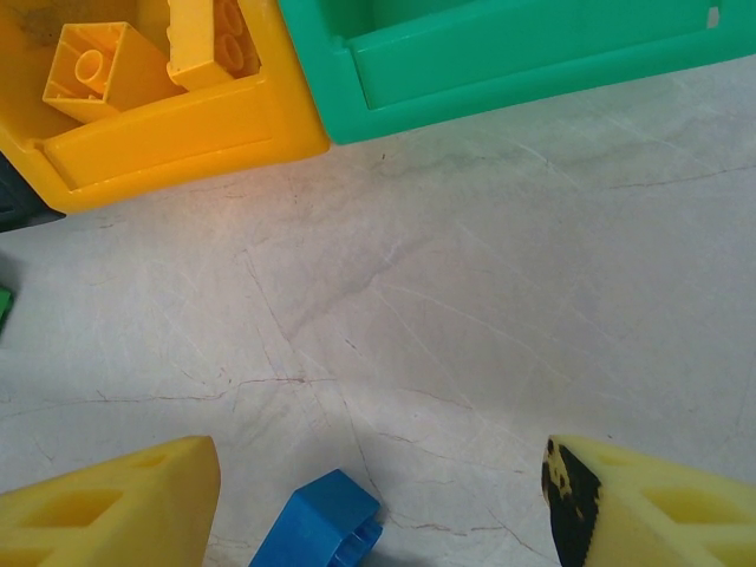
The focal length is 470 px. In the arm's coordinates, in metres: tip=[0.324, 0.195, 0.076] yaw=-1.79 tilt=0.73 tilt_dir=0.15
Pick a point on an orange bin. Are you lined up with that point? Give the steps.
Orange bin: pixel (177, 130)
Where the gripper would land if lowered vertically: (440, 430)
Offset right in the image ~ -0.076 m
Offset up in the image ~ 0.099 m
Image right, in the arm's axes = (cos(yaw), sin(yaw)) = (cos(-1.79), sin(-1.79)) = (-0.217, -0.976)
Image up, in the arm's axes = (-sin(yaw), cos(yaw)) = (0.976, -0.217)
Move = offset right * image right + offset up * image up = -0.076 * (-0.217, -0.976) + 0.099 * (0.976, -0.217) = (0.113, 0.053) m
New position = tip + move = (0.324, 0.195) + (0.113, 0.053) = (0.437, 0.248) m
Distance to move = sqrt(0.113**2 + 0.053**2) = 0.125 m
Lined up (within 0.02 m)? 0.125 >= 0.02, so no
